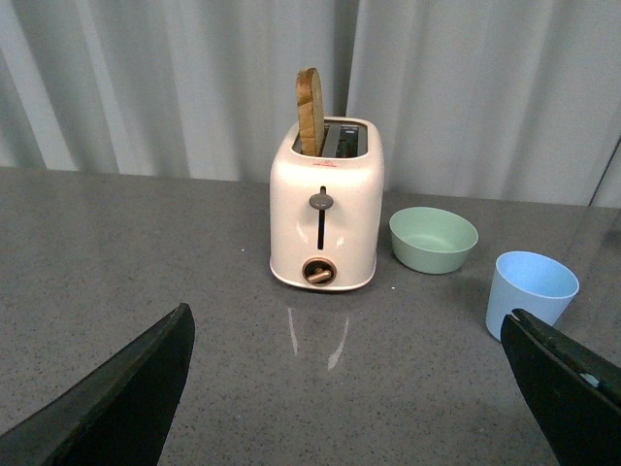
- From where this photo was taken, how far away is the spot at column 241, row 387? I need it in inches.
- 14.3in.
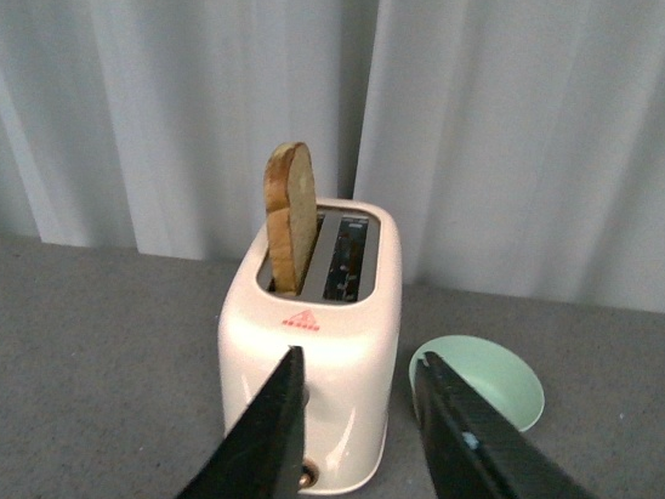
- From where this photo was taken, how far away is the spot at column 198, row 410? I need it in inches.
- 17.8in.
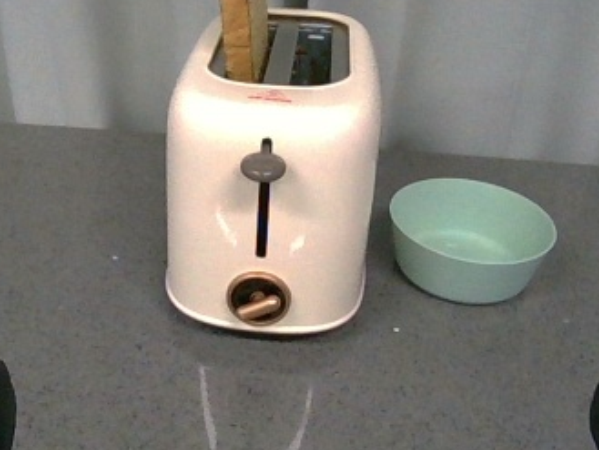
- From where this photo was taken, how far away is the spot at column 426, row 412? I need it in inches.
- 17.2in.
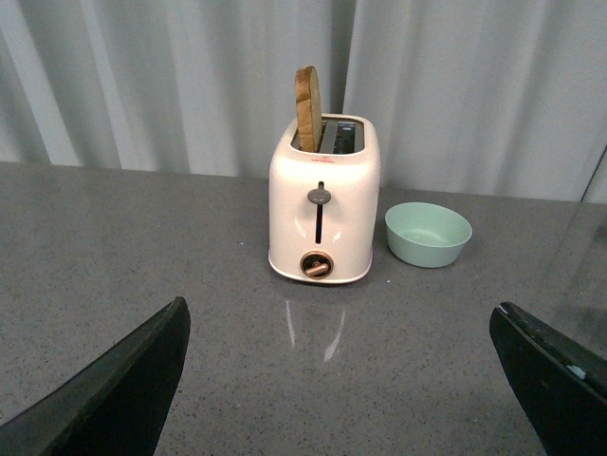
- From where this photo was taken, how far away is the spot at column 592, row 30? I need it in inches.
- 22.2in.
